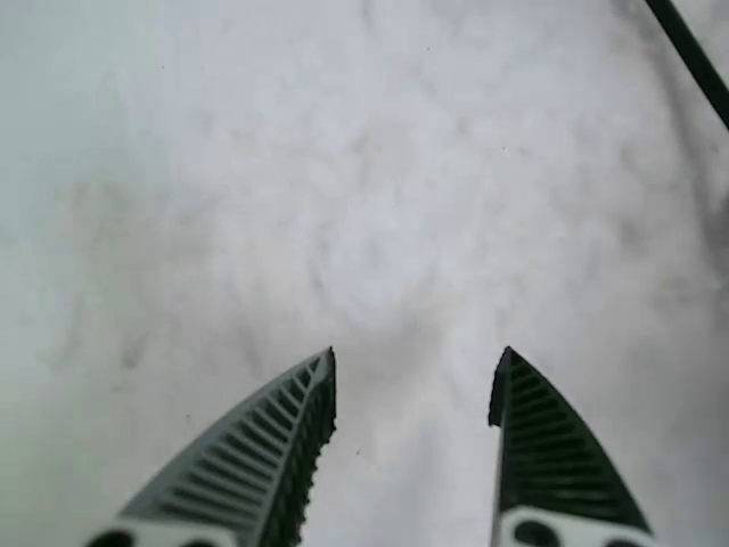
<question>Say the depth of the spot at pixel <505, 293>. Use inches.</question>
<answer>5.3 inches</answer>
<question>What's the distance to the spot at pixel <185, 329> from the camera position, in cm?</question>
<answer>14.9 centimetres</answer>
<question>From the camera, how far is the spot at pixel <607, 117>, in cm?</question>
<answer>13.5 centimetres</answer>
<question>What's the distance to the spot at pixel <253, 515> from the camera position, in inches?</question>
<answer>3.1 inches</answer>
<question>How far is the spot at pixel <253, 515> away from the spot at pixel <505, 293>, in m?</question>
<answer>0.084 metres</answer>
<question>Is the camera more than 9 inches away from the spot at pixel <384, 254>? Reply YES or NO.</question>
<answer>NO</answer>
